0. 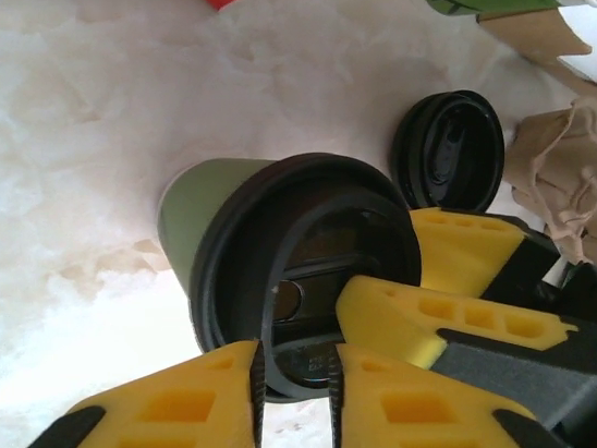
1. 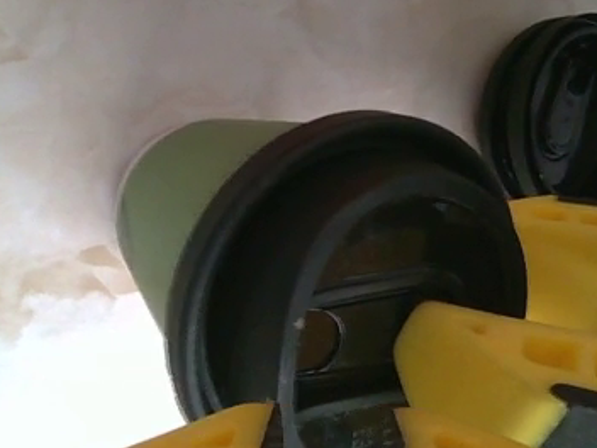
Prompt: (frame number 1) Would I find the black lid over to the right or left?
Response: Right

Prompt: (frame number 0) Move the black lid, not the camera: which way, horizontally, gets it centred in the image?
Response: Left

